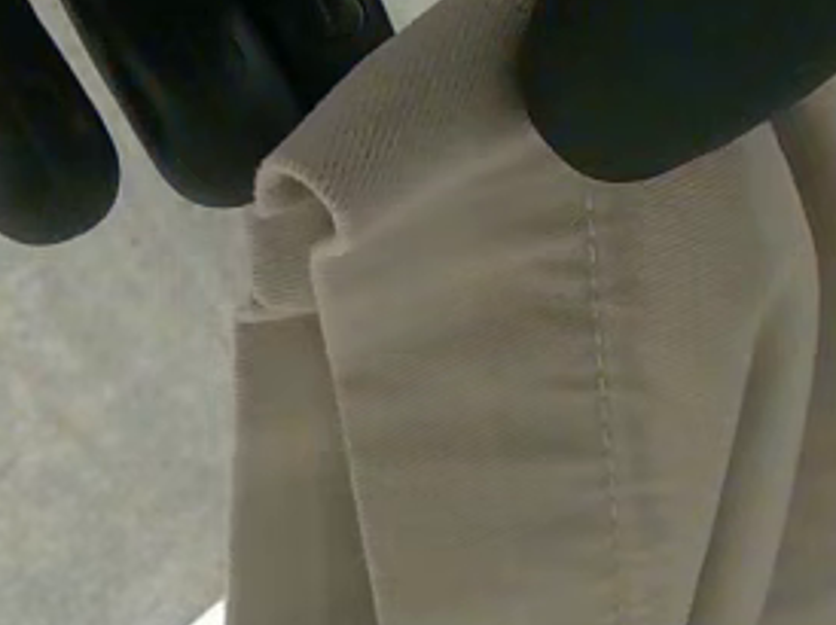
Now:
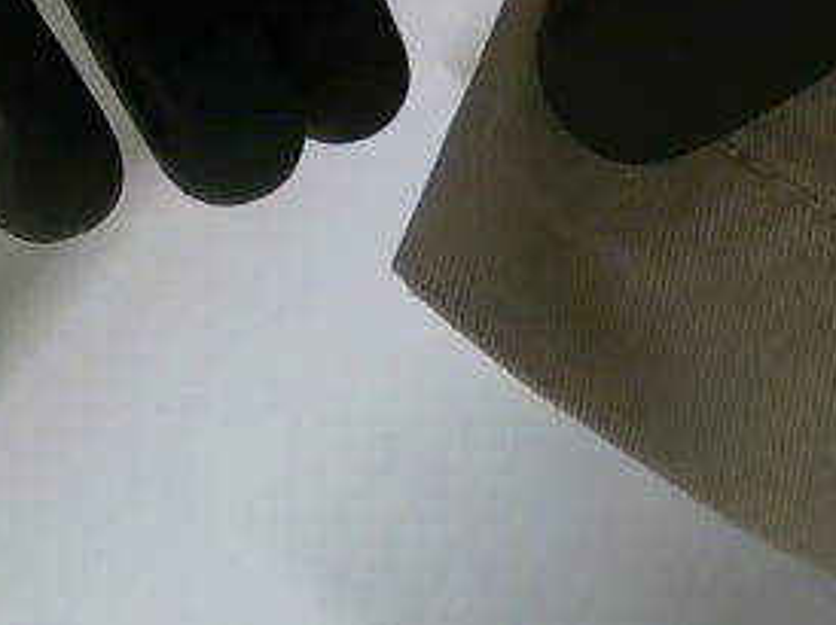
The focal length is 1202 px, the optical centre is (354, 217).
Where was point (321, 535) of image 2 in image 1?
out of view
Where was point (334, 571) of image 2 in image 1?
out of view
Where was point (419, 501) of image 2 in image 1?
out of view
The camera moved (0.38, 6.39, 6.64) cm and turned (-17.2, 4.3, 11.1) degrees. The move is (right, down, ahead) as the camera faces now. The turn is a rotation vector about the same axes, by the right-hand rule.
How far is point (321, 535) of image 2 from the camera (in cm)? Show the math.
Match in image 1: out of view, so can't triangulate
Depth ≈ 34.6 cm
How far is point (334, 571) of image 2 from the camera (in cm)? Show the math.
Match in image 1: out of view, so can't triangulate
Depth ≈ 33.1 cm
